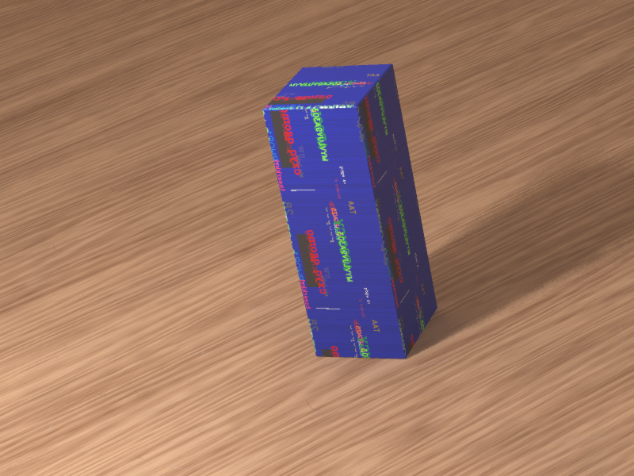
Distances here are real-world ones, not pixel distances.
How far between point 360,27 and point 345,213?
2.333 ft

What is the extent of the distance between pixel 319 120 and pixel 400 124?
0.080 metres

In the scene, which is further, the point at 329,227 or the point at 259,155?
the point at 259,155

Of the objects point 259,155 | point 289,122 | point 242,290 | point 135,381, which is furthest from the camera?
point 259,155

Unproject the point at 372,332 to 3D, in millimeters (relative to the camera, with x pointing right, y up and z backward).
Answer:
(38, -66, -1300)

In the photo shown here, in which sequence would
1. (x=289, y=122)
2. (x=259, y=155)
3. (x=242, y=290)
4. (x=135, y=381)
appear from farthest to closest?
(x=259, y=155)
(x=242, y=290)
(x=135, y=381)
(x=289, y=122)

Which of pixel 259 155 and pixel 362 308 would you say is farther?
pixel 259 155

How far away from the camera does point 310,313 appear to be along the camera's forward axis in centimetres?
131.1

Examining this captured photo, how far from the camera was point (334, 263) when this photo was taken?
4.212ft

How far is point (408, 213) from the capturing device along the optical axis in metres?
1.304

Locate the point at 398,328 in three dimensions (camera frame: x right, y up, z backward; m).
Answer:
(0.056, -0.062, -1.289)

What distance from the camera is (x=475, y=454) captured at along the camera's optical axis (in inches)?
46.30

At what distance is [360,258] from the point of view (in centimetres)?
127.4

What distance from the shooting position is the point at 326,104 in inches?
48.49

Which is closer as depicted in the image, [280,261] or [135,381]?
[135,381]

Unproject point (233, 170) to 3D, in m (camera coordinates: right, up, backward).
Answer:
(-0.074, 0.060, -1.663)

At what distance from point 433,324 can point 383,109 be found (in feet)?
0.561

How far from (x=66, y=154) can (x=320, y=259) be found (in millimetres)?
554

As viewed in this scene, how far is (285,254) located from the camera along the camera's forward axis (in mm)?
1488

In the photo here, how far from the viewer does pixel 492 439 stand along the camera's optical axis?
1.188m

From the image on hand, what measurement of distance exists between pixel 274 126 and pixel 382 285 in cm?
13.2

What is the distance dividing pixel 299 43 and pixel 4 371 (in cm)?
65.1

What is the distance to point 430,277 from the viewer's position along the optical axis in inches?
52.96
